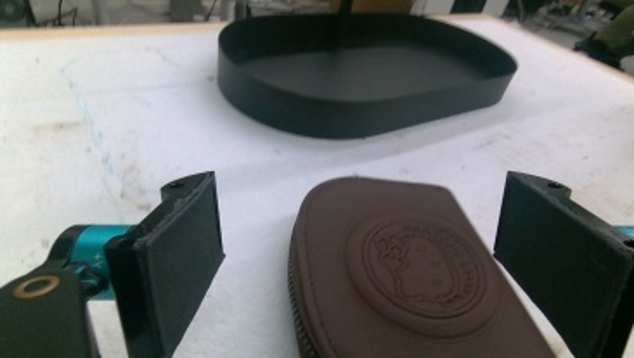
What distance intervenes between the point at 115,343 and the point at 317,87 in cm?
23.8

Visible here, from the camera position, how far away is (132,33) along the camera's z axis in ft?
1.10

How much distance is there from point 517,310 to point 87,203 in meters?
0.19

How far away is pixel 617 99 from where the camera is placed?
42.3 centimetres

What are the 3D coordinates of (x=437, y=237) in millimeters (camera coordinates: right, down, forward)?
(51, 25, 158)

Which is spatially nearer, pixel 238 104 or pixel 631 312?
pixel 631 312

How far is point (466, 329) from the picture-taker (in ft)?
0.41

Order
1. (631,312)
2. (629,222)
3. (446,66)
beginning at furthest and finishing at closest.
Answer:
1. (446,66)
2. (629,222)
3. (631,312)

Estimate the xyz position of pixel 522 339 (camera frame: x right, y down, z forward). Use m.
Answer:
(0.071, 0.056, 0.126)

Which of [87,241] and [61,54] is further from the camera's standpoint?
[61,54]

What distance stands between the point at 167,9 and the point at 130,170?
2.24m

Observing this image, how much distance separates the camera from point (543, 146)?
30.3 cm

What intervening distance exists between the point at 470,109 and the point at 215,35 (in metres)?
0.24

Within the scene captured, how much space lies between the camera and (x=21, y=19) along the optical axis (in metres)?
1.26

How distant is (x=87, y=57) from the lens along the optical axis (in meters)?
0.29

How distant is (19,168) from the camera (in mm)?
190

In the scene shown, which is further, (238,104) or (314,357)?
(238,104)

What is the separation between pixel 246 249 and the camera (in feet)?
0.57

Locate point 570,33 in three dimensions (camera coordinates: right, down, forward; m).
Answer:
(2.349, -1.346, 3.435)

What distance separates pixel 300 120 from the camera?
9.67 inches

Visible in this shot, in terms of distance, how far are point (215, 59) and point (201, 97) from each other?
0.221ft

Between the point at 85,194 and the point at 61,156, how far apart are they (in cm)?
3.5

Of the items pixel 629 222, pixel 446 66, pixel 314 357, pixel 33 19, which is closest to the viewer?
pixel 314 357
